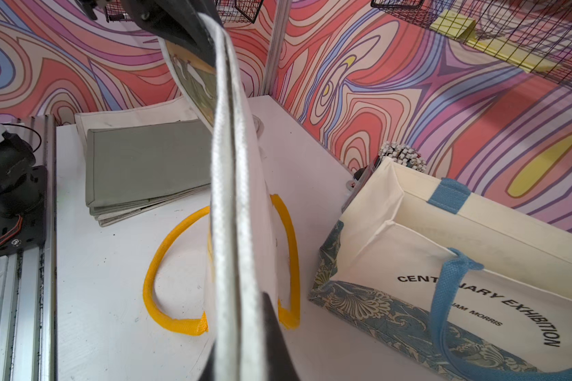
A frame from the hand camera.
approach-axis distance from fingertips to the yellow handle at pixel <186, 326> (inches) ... 6.1
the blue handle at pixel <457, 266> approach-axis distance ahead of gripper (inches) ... 4.2
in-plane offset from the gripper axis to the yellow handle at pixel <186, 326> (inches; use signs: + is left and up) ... 4.0, -10.3
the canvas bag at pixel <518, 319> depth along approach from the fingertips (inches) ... 4.5
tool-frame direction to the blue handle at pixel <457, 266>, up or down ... down
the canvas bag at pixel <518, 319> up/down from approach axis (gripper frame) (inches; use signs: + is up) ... -6.9
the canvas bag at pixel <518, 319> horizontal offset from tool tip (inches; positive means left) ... -12.5
